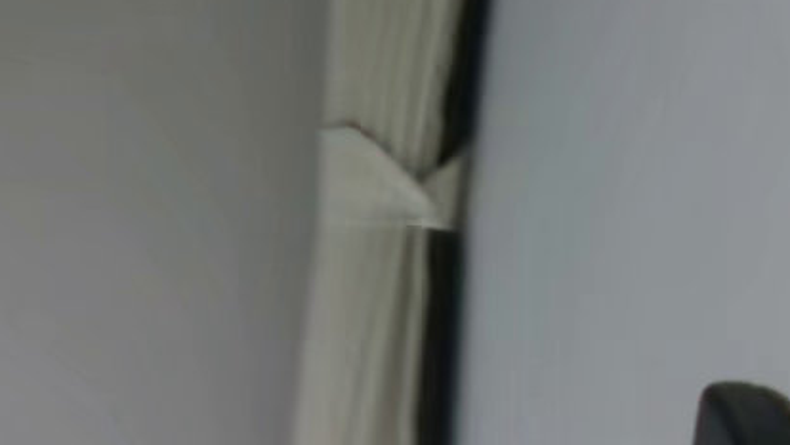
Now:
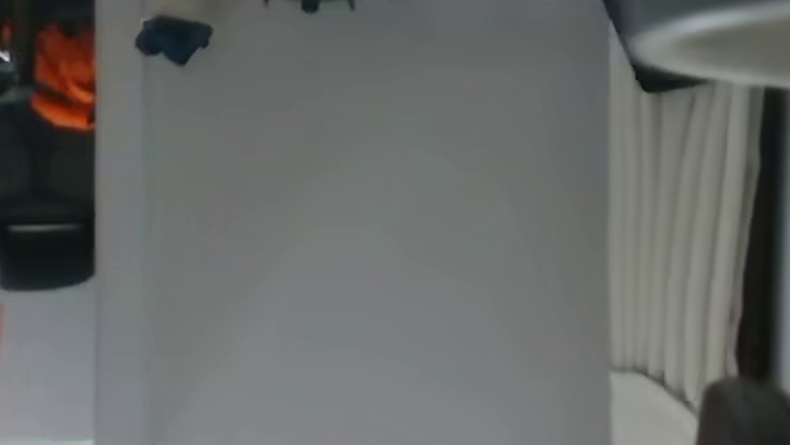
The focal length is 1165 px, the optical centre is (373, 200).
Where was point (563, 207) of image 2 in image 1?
out of view
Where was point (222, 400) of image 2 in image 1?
out of view
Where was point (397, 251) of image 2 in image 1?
out of view
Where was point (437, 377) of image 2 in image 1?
[154, 129]
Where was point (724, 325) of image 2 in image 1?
[434, 78]
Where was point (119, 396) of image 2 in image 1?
out of view
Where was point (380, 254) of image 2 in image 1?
out of view
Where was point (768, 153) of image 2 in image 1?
out of view
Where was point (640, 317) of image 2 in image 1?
[357, 75]
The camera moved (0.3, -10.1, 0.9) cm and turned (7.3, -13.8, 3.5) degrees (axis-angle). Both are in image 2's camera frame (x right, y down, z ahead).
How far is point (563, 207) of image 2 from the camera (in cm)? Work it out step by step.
In image 1: out of view, so can't triangulate
Depth ~ 125.5 cm
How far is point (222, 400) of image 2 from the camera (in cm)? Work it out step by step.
In image 1: out of view, so can't triangulate
Depth ~ 127.0 cm
